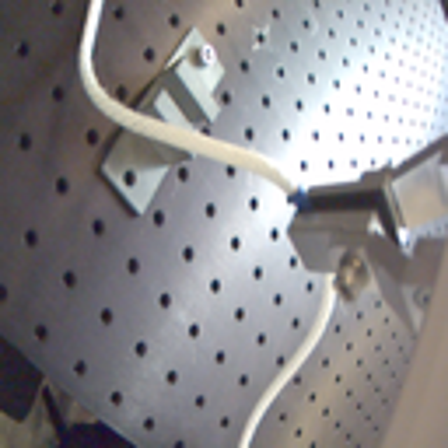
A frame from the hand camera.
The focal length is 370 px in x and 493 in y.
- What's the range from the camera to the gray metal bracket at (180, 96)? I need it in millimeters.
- 190 millimetres
